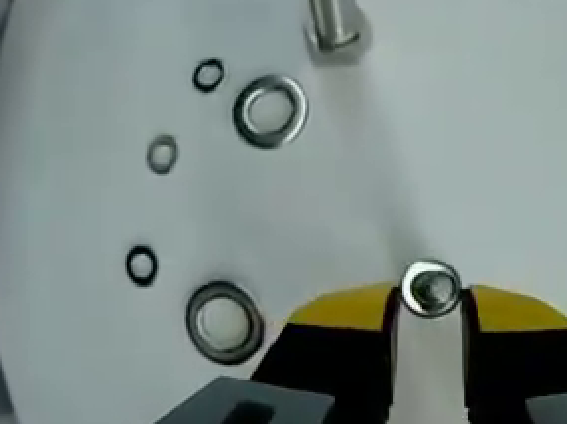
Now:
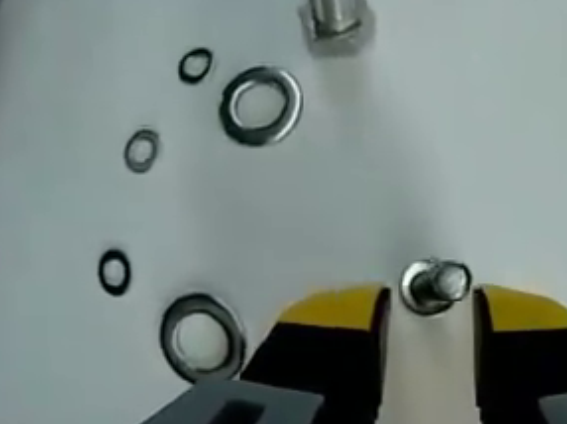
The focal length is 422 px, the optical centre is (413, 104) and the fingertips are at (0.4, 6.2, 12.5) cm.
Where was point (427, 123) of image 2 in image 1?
[420, 126]
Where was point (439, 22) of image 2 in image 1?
[430, 32]
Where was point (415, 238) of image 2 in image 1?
[413, 237]
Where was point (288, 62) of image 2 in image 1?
[294, 71]
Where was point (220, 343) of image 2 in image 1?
[241, 325]
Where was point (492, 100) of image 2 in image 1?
[479, 104]
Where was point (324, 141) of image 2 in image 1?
[328, 145]
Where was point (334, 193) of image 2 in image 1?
[339, 190]
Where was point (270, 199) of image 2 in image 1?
[282, 196]
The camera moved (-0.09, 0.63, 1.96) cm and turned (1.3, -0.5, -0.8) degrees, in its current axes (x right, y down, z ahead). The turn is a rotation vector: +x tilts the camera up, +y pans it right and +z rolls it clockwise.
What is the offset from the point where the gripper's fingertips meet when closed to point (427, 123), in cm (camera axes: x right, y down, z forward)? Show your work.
Same point in image 1: (420, 126)
Lens distortion: small
Corrected for the turn = (420, 126) rotated by (-1.3, 0.5, 0.8) degrees = (423, 136)
Shift in y = 136 - 123 = 13 px
Pixels from centre = 136 - 104 = 32 px
Depth = (focal length × move down - pixels from centre × move ahead) / shift = (422 × 0.63 - 32 × 1.96) / 13 = (265.86 - 62.72) / 13 = 203.14 / 13 = 15.6 cm
Right of the camera = (x - centre x) × depth / focal length = (427 - 413) × 15.6 / 422 = 0.5 cm
Down from the camera = (y - centre y) × depth / focal length = (123 - 104) × 15.6 / 422 = 0.7 cm
From the fingertips = (right, down, depth) - fingertips = (0.5, 0.7, 15.6) - (0.4, 6.2, 12.5) = (0.1, -5.5, 3.1) cm
If I closed now, would that point be between the fingertips? no
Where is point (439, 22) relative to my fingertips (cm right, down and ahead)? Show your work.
Same point in image 1: (430, 32)
Lens distortion: small
Corrected for the turn = (430, 32) rotated by (-1.3, 0.5, 0.8) degrees = (435, 42)
Shift in y = 42 - 22 = 20 px
Pixels from centre = 42 - 104 = -62 px
Depth = (focal length × move down - pixels from centre × move ahead) / shift = (422 × 0.63 - (-62) × 1.96) / 20 = (265.86 - (-121.52)) / 20 = 387.38 / 20 = 19.4 cm
Right of the camera = (x - centre x) × depth / focal length = (439 - 413) × 19.4 / 422 = 1.2 cm
Down from the camera = (y - centre y) × depth / focal length = (22 - 104) × 19.4 / 422 = -3.8 cm
From the fingertips = (right, down, depth) - fingertips = (1.2, -3.8, 19.4) - (0.4, 6.2, 12.5) = (0.8, -10.0, 6.9) cm
If I closed now, would that point be between the fingertips? no
